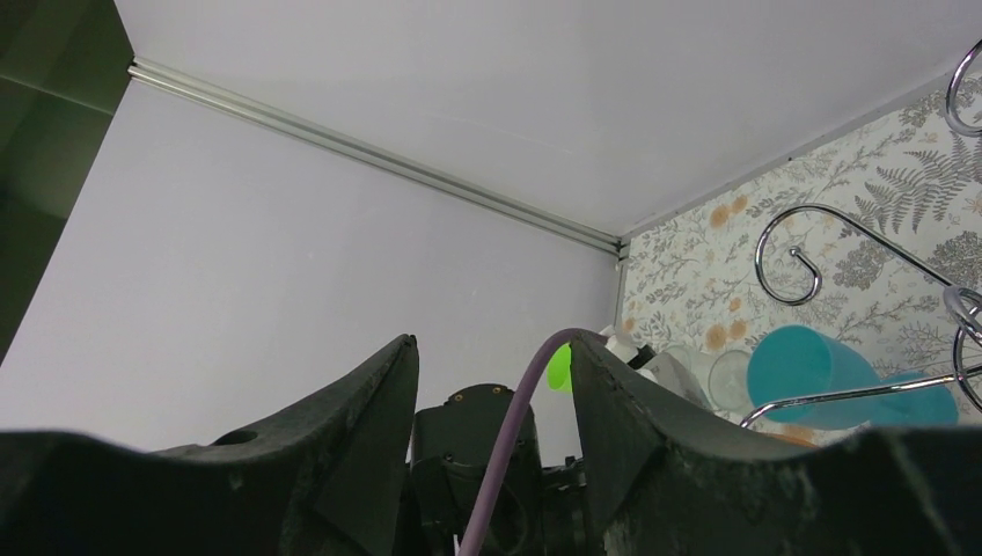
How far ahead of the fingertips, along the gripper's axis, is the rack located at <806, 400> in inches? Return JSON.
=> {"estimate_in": 4.0}
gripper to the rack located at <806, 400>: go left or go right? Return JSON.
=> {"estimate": "right"}
